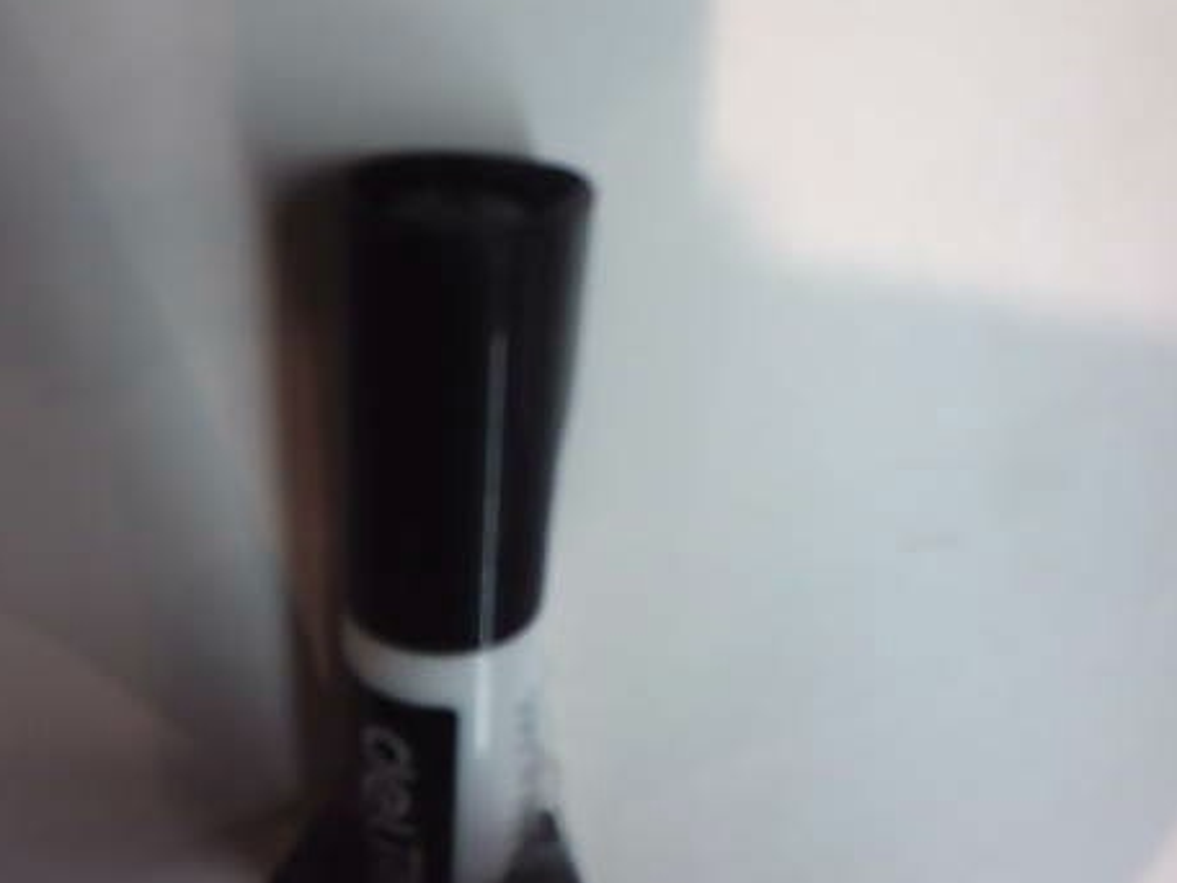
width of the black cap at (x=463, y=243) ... 0.6 in
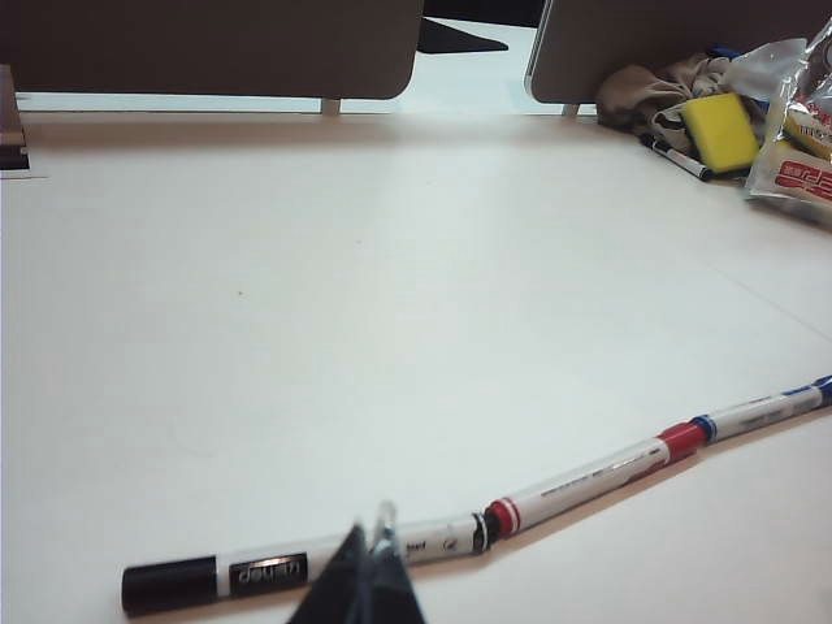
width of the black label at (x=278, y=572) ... 0.5 in
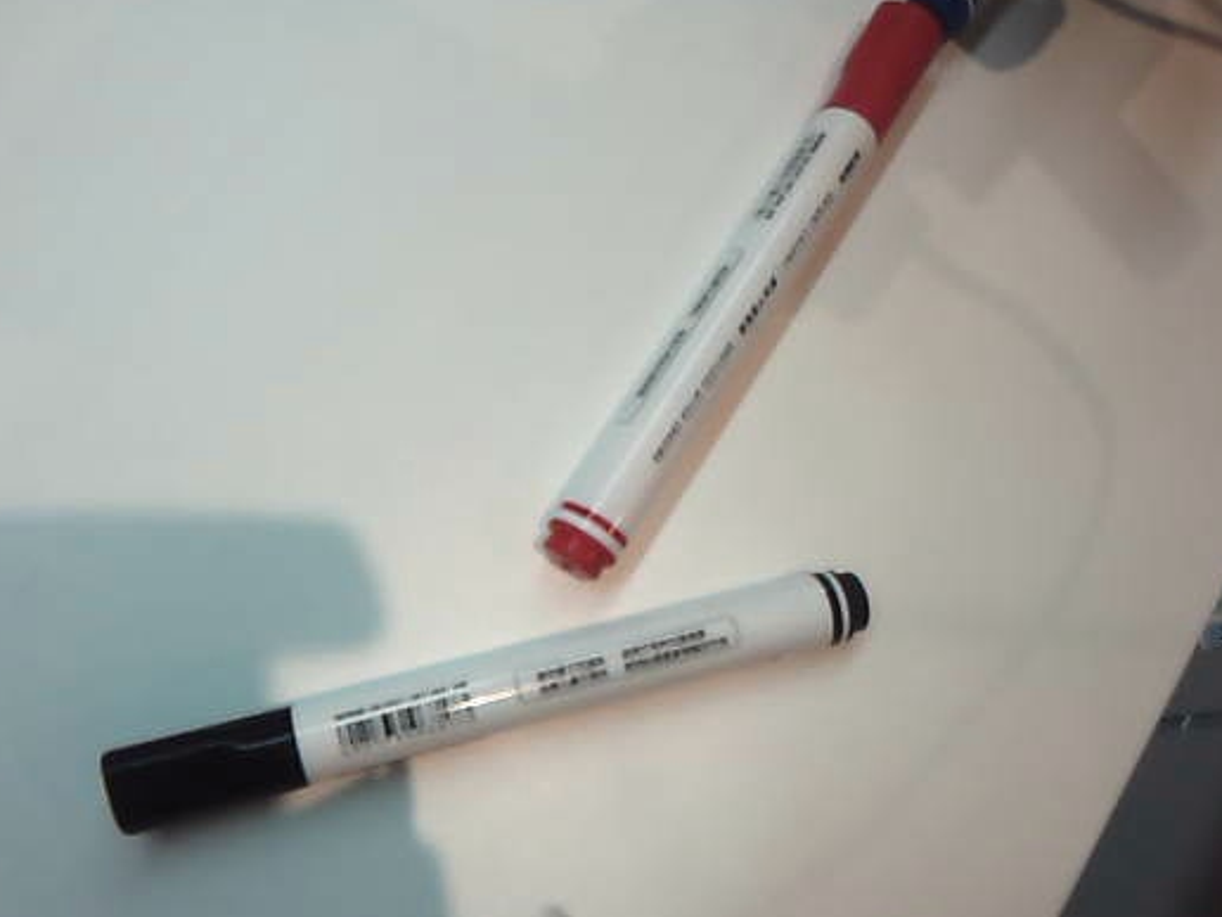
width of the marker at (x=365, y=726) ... 0.6 in
